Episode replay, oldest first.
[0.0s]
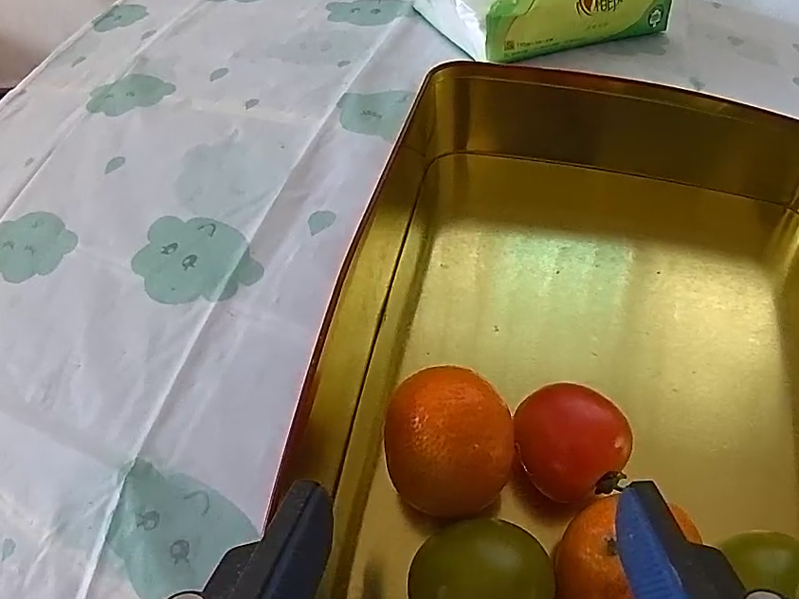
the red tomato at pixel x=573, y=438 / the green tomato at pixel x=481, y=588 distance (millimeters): 47
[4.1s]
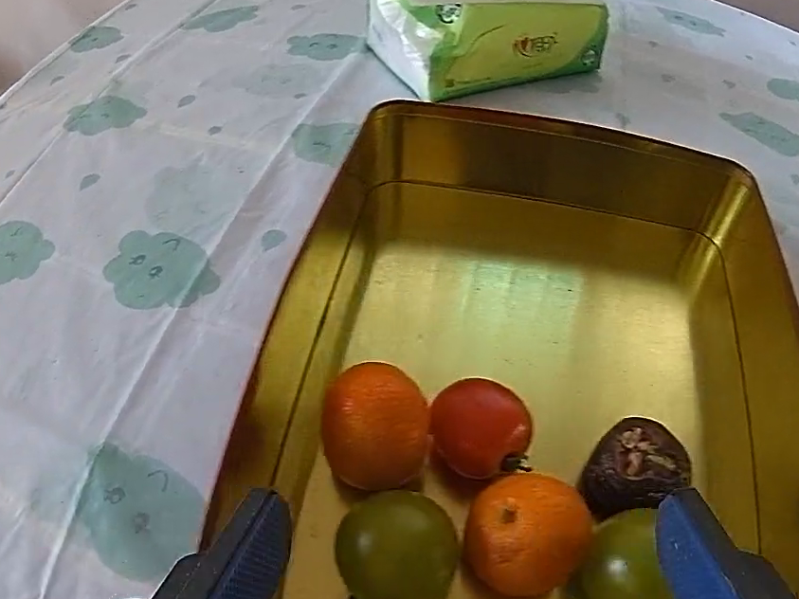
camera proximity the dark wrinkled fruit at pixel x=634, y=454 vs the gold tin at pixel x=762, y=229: dark wrinkled fruit
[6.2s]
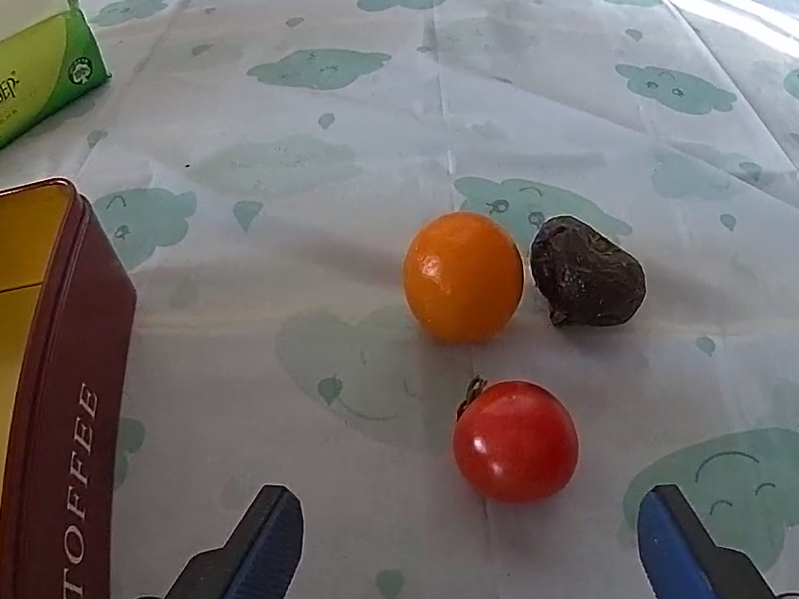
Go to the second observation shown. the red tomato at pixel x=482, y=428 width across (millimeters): 32
